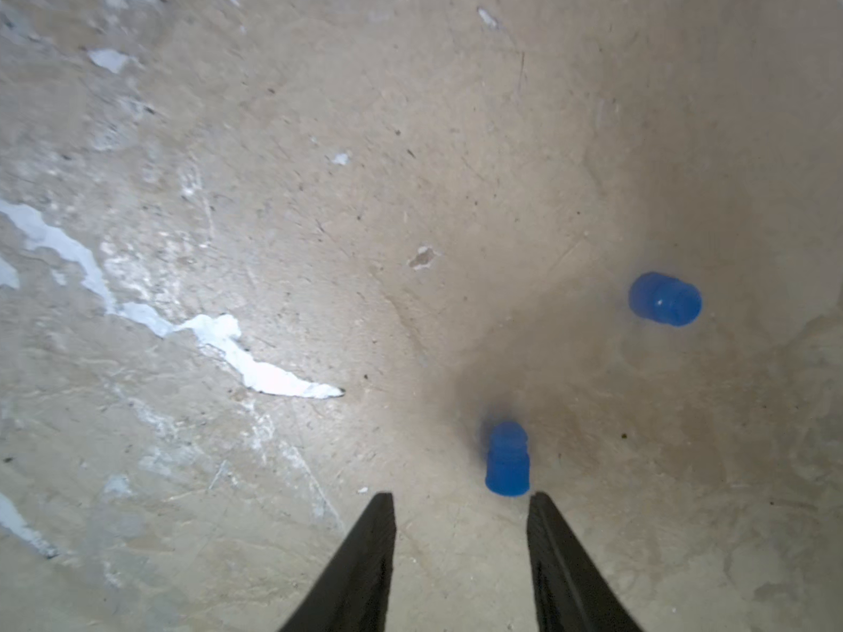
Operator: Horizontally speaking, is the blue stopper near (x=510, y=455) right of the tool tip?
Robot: Yes.
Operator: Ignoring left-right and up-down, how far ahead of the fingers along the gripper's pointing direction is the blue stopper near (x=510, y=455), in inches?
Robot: Roughly 1.2in.
